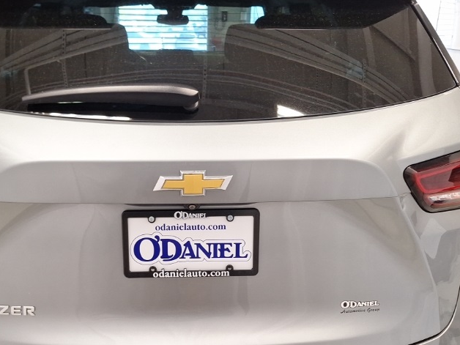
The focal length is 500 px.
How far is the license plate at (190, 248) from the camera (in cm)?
113.5
